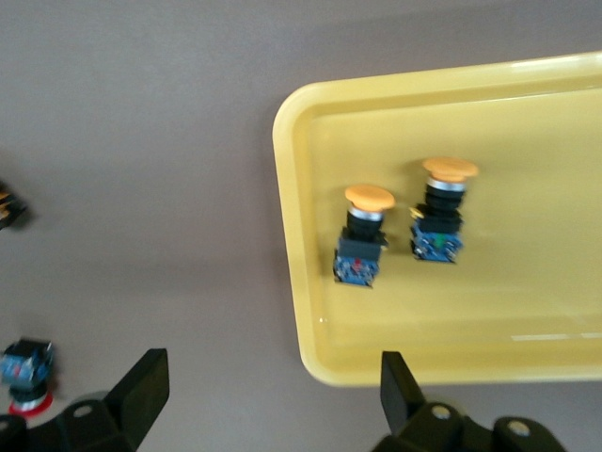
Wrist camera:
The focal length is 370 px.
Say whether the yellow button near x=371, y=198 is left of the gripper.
no

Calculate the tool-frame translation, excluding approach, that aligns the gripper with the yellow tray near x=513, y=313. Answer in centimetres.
right by 20.6 cm / down by 3.9 cm

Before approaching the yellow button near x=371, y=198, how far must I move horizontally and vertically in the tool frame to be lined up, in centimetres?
right by 6.3 cm / up by 6.8 cm

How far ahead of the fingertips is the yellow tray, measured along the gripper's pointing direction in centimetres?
16.4 cm

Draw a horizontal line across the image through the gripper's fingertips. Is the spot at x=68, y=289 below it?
no

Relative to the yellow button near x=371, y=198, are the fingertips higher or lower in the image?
lower

